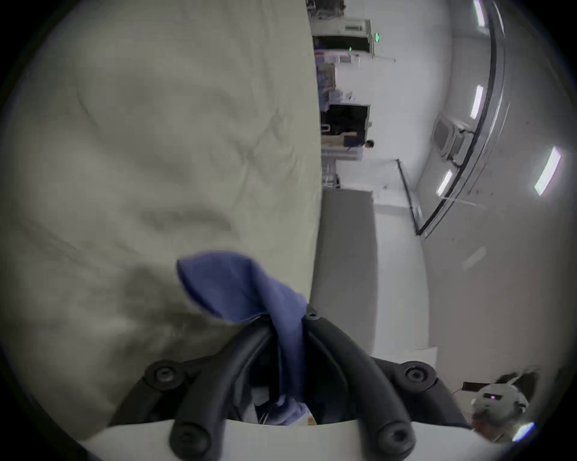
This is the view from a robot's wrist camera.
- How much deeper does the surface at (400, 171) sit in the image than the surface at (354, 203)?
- 4.72 metres
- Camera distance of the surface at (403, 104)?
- 4.34 metres
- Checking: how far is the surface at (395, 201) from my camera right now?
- 7.39 metres
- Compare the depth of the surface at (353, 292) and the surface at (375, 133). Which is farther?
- the surface at (375, 133)
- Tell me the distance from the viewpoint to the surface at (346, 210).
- 1.47 metres
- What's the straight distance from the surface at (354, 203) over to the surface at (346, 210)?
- 0.12 metres
